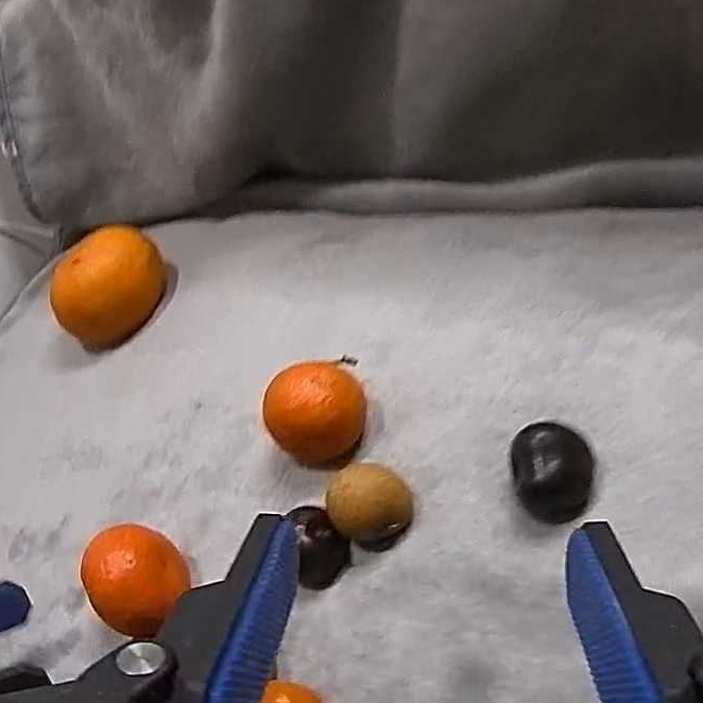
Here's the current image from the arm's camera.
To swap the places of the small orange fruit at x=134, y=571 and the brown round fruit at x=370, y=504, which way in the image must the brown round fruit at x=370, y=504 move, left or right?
Left

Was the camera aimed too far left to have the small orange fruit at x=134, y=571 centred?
No

